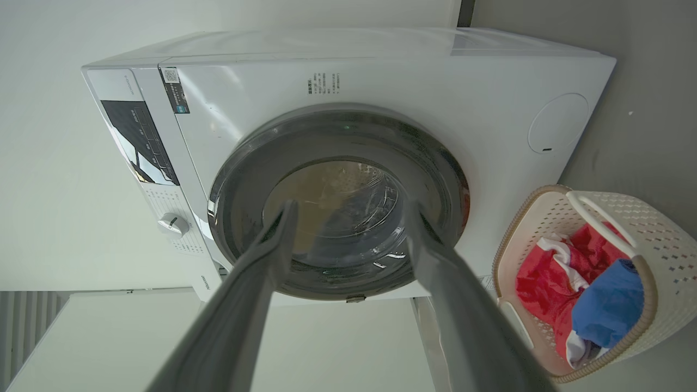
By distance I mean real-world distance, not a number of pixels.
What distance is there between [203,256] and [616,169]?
829 mm

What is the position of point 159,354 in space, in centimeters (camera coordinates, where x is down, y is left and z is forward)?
(73.6, 85.1, 119.4)

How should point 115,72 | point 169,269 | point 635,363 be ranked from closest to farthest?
point 115,72 < point 635,363 < point 169,269

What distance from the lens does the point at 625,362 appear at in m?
0.44

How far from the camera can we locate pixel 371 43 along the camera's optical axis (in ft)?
1.61

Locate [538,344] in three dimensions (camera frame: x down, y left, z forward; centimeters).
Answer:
(28.1, -35.8, 48.2)

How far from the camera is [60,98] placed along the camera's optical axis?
0.93 meters

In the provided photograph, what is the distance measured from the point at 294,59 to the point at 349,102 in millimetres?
97

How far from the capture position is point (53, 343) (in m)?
1.21

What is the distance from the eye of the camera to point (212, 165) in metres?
0.45

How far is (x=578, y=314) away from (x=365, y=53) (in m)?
0.48

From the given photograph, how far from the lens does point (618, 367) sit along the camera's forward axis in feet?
1.48

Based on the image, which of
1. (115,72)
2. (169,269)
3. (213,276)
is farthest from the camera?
(169,269)

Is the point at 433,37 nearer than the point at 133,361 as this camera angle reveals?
Yes

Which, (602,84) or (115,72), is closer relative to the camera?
(115,72)

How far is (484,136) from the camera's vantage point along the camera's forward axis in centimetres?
46.4

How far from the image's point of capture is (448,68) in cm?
39.3

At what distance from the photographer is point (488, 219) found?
58.5 centimetres

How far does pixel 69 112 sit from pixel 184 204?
911 millimetres

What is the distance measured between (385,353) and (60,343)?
157.3 centimetres

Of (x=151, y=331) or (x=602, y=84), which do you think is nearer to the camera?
(x=602, y=84)

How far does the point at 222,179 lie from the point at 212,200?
5.0cm

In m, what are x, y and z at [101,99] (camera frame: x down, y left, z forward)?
(-0.142, 0.370, 0.393)
